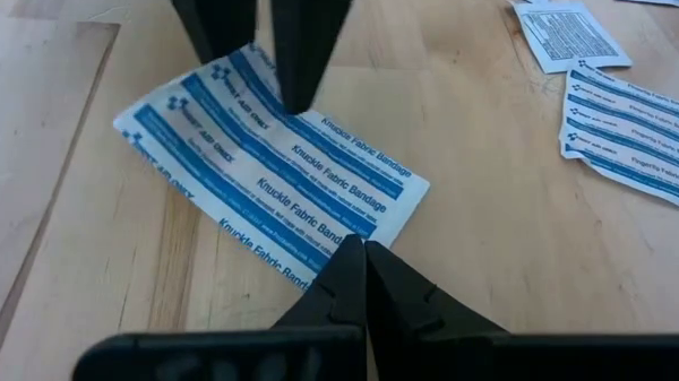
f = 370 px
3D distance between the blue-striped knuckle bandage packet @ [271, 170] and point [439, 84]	81 millimetres.
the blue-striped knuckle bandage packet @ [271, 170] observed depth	125 millimetres.
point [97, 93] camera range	132 millimetres.
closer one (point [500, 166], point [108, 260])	Point [108, 260].
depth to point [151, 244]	108 millimetres.
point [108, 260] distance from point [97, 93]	66 millimetres.
